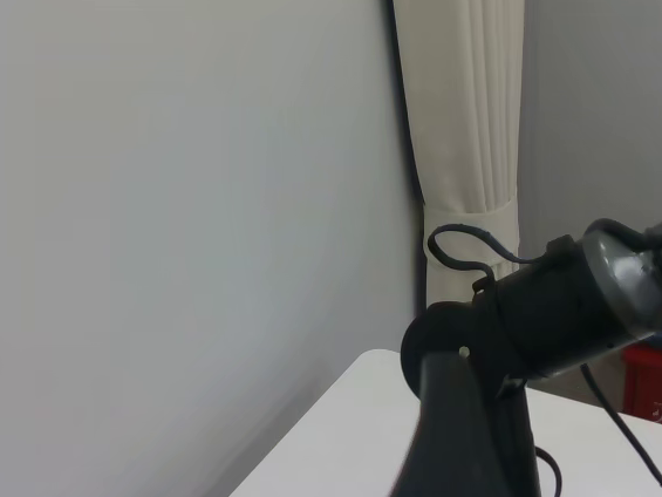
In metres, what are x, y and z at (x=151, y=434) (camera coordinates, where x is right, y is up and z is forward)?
(-0.211, -0.219, 0.855)

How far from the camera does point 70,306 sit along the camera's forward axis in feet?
2.366

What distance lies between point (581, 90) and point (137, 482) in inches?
47.74

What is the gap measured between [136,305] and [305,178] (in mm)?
411

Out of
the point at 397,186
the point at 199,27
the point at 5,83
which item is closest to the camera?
the point at 5,83

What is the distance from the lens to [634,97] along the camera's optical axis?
1502 mm

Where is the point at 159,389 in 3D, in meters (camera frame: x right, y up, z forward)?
(-0.203, -0.168, 0.862)

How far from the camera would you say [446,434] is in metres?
0.097

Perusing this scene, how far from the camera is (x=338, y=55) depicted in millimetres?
1181

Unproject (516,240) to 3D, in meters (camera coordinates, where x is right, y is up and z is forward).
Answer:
(0.449, 0.019, 1.737)

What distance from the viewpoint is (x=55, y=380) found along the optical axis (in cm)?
71.5

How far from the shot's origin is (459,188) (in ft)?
5.030

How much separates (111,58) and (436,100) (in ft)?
2.680

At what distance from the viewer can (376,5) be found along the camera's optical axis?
4.224 feet

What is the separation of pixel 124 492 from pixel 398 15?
3.149 feet

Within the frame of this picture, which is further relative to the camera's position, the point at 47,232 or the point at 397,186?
the point at 397,186

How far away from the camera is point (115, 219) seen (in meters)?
0.762

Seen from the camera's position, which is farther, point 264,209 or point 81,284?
point 264,209

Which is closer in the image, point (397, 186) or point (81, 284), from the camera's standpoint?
point (81, 284)

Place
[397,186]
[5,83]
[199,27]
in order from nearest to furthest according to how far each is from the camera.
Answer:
[5,83]
[199,27]
[397,186]

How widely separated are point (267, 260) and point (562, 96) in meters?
0.876

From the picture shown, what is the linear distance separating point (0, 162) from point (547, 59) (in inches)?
48.87

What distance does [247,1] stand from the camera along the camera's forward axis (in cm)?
93.0
